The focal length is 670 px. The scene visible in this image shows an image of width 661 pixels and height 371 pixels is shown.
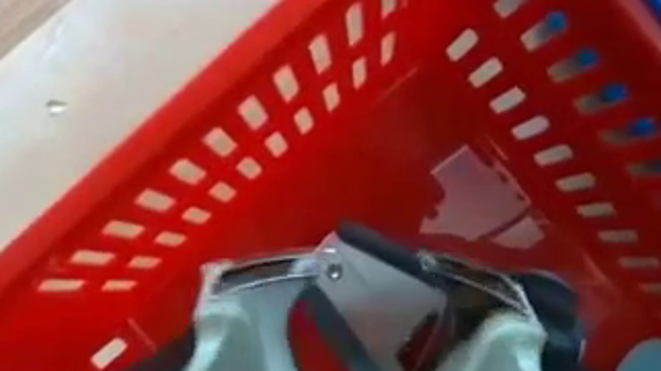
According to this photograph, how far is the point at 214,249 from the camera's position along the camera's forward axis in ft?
0.484

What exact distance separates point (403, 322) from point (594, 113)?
54 millimetres

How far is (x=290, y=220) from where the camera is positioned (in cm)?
14.8

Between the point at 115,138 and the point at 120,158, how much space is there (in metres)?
0.062

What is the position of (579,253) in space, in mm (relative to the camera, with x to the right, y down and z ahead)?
(55, 15, 150)

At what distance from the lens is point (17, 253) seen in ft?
0.311

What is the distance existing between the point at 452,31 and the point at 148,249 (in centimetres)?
7.3

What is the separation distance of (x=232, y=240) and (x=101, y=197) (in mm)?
56

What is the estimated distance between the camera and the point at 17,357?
105mm

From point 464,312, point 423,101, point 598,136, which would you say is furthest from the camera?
point 423,101

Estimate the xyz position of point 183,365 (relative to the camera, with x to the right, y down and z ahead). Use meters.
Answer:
(-0.019, 0.024, 0.085)

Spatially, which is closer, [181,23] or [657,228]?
[657,228]

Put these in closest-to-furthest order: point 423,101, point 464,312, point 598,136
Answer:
point 464,312, point 598,136, point 423,101

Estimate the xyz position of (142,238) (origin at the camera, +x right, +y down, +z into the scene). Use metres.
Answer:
(-0.034, 0.010, 0.119)

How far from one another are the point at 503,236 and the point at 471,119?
0.088 feet

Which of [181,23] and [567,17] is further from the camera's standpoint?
[181,23]

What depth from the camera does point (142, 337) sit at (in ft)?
0.473

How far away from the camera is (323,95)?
12.7 cm

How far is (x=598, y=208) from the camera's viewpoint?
0.140 metres

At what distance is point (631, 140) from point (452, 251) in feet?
0.149

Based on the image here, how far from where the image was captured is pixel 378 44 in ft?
0.410

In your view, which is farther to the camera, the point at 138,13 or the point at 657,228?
the point at 138,13

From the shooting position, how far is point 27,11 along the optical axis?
0.498 ft
